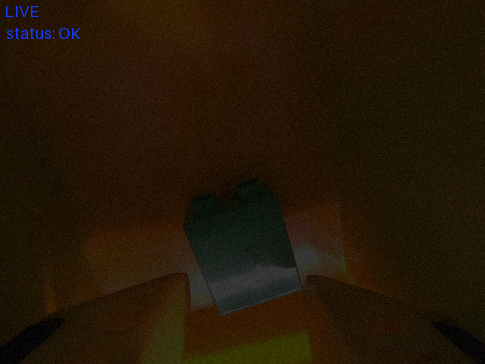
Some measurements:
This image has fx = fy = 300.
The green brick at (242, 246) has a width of 3.0 cm.
